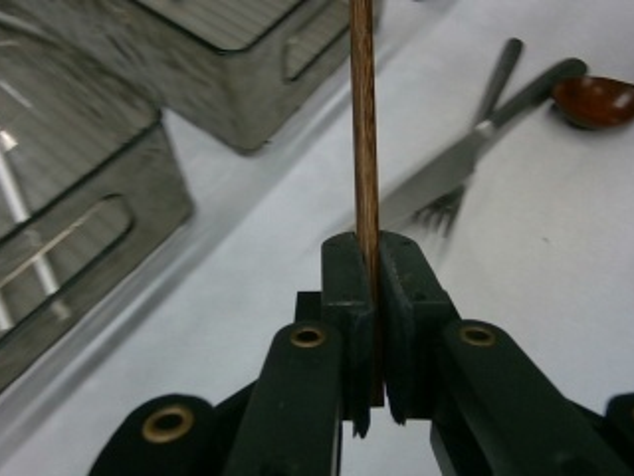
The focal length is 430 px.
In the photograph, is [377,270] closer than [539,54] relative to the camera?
Yes

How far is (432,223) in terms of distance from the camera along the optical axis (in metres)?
0.241

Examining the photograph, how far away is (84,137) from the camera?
0.254 metres

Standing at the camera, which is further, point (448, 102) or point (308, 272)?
point (448, 102)

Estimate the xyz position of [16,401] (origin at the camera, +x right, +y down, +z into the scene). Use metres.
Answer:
(-0.134, 0.073, 0.195)

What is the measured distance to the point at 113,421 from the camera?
194 mm

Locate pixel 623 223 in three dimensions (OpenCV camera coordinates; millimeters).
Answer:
(180, -9, 246)

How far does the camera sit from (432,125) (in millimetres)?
270

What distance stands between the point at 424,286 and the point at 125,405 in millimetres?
172

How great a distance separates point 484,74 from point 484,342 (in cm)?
27.2

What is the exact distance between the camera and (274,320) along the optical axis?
0.216m

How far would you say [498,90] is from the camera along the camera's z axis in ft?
0.919

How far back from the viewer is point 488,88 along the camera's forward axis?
28.1 cm

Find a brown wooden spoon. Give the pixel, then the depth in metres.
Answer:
[607,102], 0.264 metres

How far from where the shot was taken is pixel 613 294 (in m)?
0.227

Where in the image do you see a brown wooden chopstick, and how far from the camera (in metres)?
[363, 149], 0.095 metres

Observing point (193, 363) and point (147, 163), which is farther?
point (193, 363)

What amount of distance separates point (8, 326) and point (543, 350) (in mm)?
259

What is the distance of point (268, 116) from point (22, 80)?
160mm
